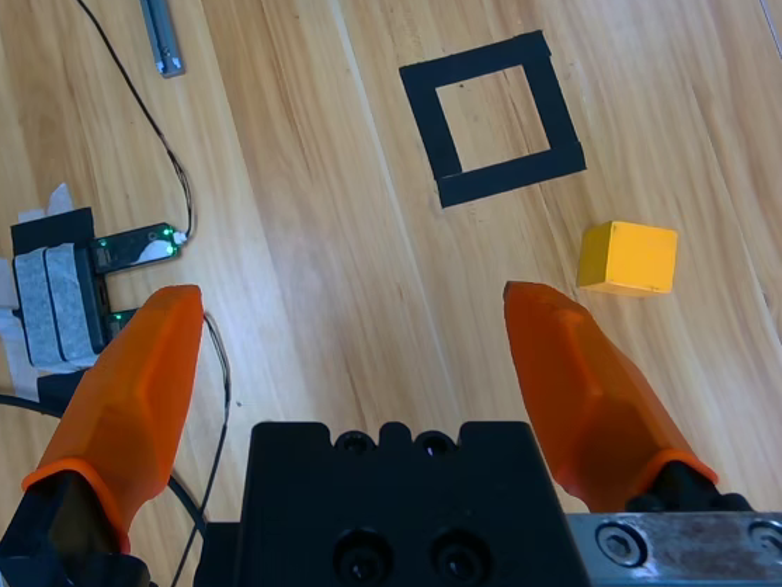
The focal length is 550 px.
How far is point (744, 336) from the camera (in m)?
0.36
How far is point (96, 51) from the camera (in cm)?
37.9
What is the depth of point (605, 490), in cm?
10.2
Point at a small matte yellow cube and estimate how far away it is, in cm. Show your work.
Position in the image: (628, 259)
Opposite edges: (623, 294), (633, 223)
Size in pixels = √((633 - 623)² + (294 - 223)²) = 72 px
Real size ≈ 4.4 cm
Depth = focal length × real size / size in pixels = 550 × 4.4 / 72 = 33.6 cm
